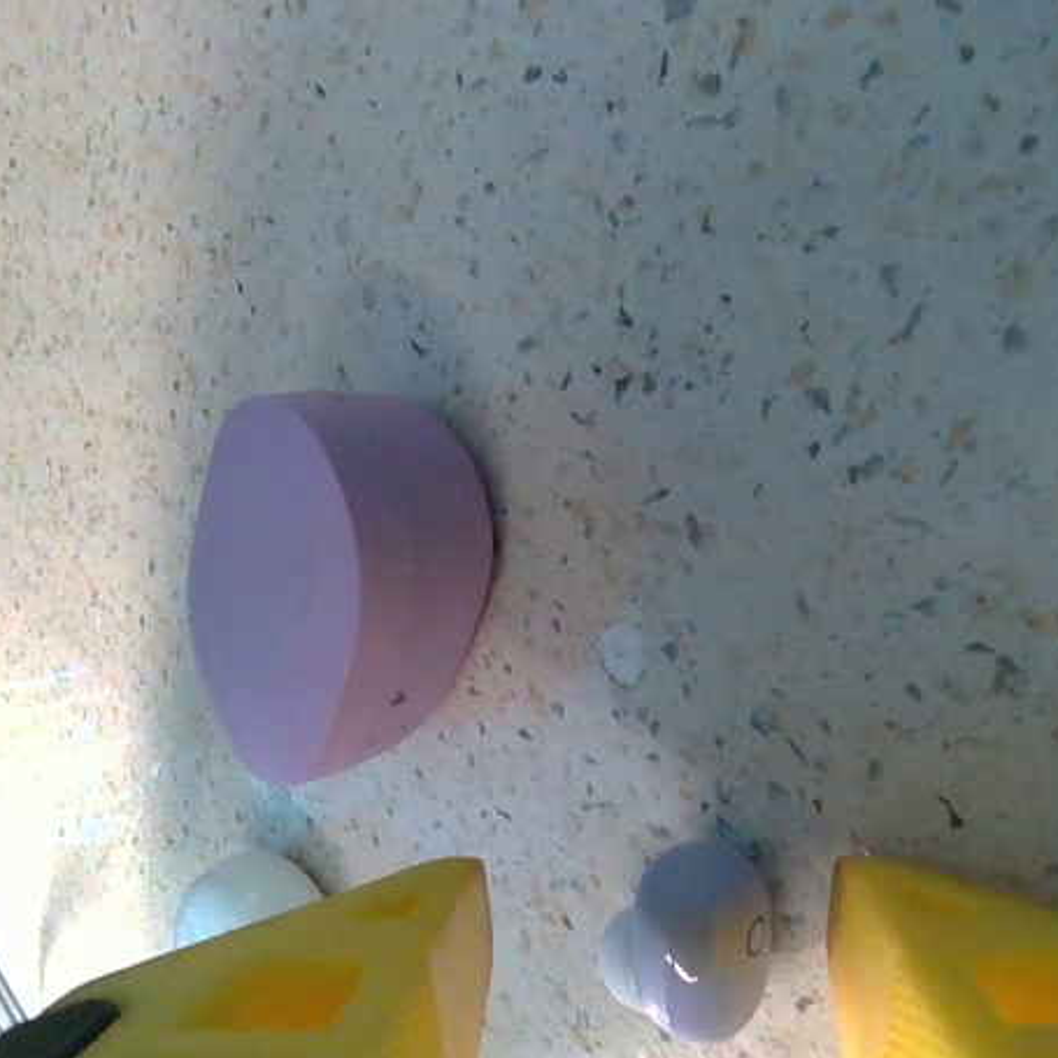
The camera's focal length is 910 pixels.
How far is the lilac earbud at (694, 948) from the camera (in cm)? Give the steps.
True size ~ 2.0 cm
Opposite edges: (650, 1017), (751, 861)
Size in the image = sqrt((751 - 650)**2 + (1017 - 861)**2) = 186 px
Depth = focal length * true size / size in the image = 910 * 2.0 / 186 = 9.8 cm
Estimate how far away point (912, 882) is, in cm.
8.2
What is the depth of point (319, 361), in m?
0.148
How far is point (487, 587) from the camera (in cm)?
12.3
